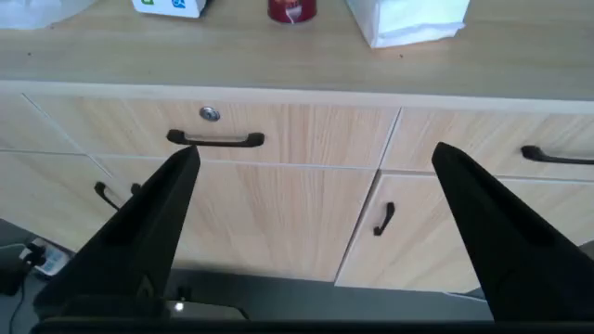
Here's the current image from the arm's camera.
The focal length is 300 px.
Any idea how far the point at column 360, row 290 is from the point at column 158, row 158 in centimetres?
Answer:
87.3 cm
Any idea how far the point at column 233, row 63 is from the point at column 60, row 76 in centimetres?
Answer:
18.8 cm
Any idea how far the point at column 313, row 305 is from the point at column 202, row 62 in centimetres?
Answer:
92.9 cm
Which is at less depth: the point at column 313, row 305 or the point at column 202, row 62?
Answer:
the point at column 202, row 62
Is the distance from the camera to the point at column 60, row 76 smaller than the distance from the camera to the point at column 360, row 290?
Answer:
yes
